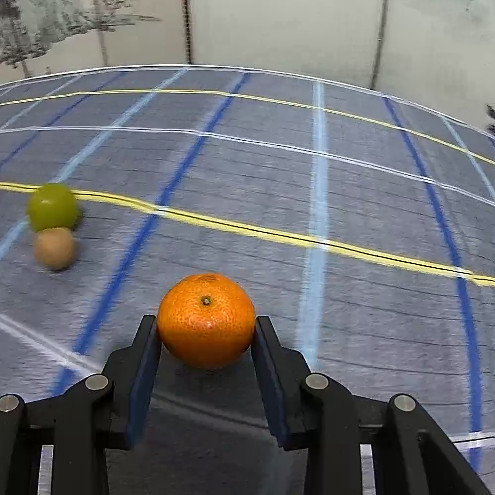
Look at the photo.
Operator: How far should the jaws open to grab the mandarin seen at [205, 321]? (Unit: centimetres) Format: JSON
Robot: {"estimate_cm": 3.7}
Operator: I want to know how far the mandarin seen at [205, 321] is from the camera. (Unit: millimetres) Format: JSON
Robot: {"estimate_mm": 105}
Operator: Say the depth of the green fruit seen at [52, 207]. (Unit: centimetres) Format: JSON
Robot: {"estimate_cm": 16.8}
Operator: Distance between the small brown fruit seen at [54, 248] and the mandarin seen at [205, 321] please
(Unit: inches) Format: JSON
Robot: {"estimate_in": 4.1}
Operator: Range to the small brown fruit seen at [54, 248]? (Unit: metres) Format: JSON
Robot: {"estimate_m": 0.157}
